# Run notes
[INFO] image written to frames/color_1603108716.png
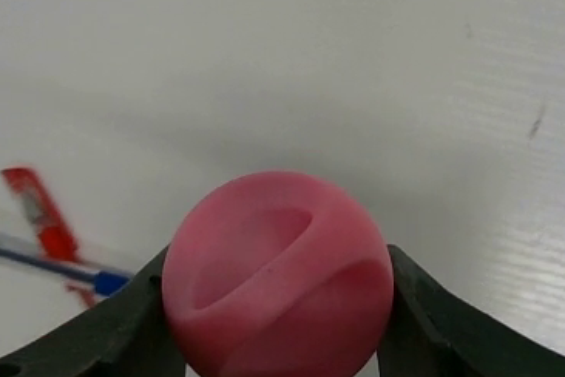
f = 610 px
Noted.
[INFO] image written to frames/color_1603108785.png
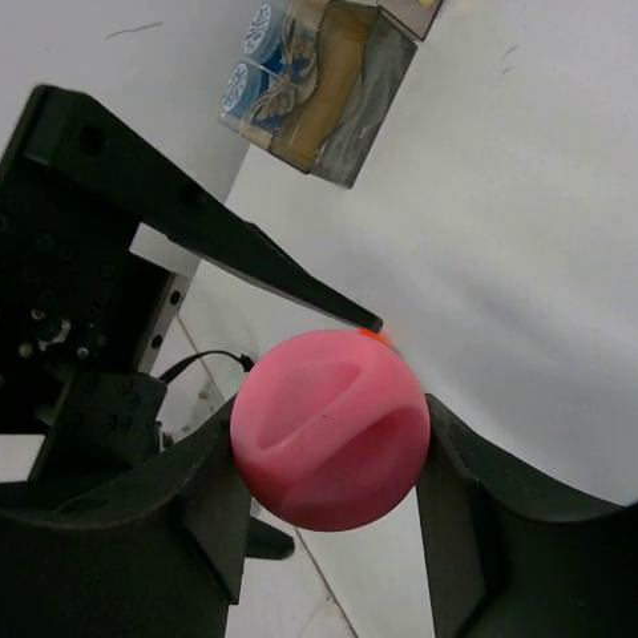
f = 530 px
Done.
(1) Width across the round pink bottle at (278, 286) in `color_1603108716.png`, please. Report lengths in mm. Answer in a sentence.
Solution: The round pink bottle at (278, 286) in `color_1603108716.png` measures 42 mm across.
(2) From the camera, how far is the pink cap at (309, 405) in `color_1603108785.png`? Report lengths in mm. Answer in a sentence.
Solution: From the lens, the pink cap at (309, 405) in `color_1603108785.png` is about 108 mm away.
